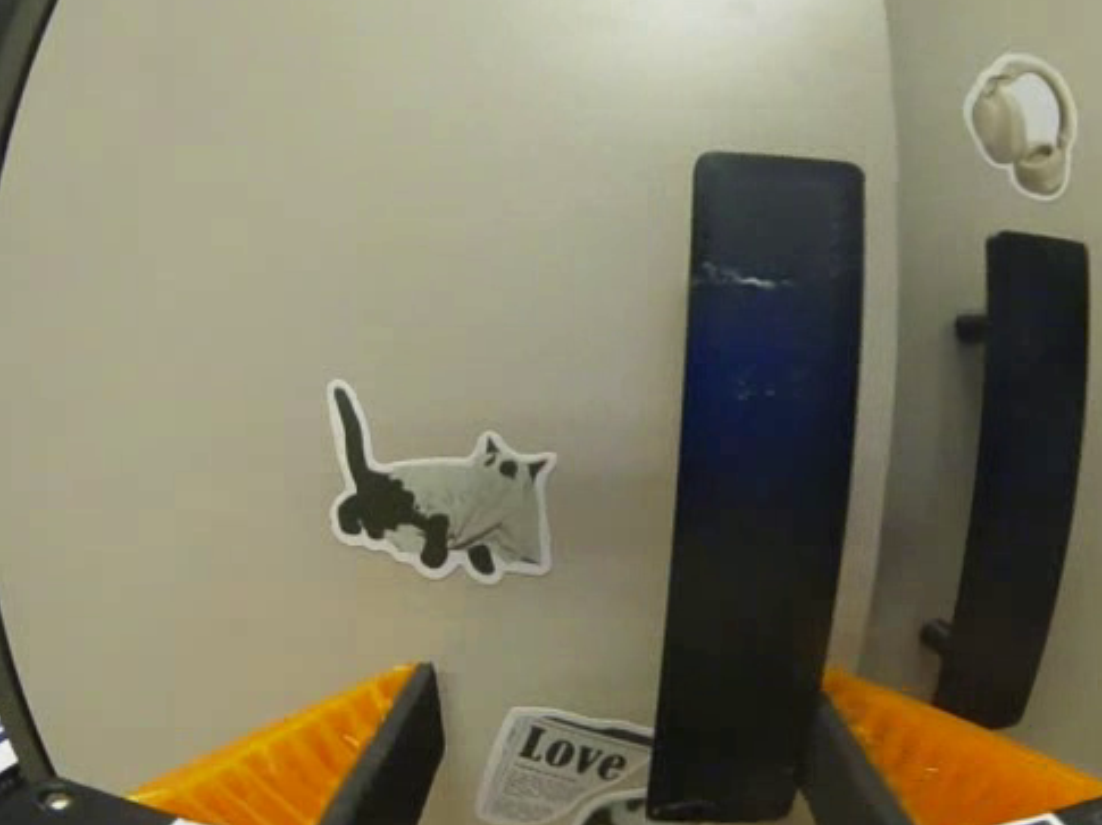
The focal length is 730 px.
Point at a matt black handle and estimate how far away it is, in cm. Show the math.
Location: (778, 205)
Opposite edges: (678, 484), (848, 498)
Apparent size = √((848 - 678)² + (498 - 484)²) = 171 px
Physical size ≈ 2.8 cm
Depth = focal length · physical size / apparent size = 730 · 2.8 / 171 = 12.0 cm
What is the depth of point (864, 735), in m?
0.107
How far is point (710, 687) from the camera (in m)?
0.115
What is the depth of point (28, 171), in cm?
14.8
